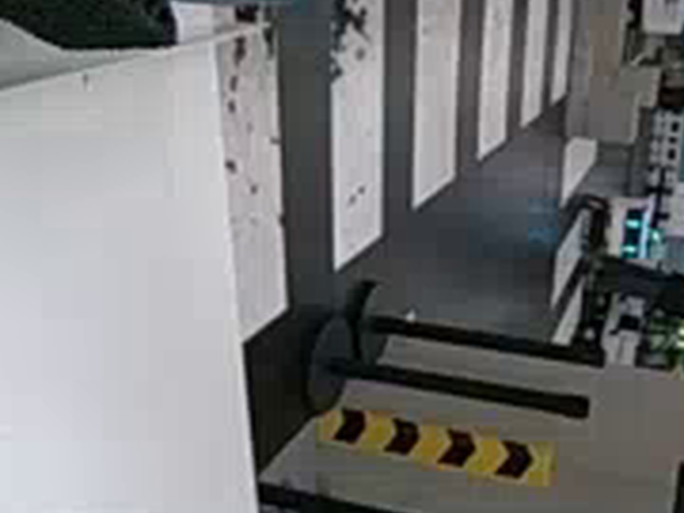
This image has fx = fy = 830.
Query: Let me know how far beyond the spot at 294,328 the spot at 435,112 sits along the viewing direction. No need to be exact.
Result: Estimated 0.9 m.
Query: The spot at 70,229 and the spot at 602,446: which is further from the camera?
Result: The spot at 602,446 is deeper.
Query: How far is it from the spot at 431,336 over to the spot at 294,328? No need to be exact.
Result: Best guess: 0.6 m.
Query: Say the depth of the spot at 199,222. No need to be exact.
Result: That's 0.7 m.
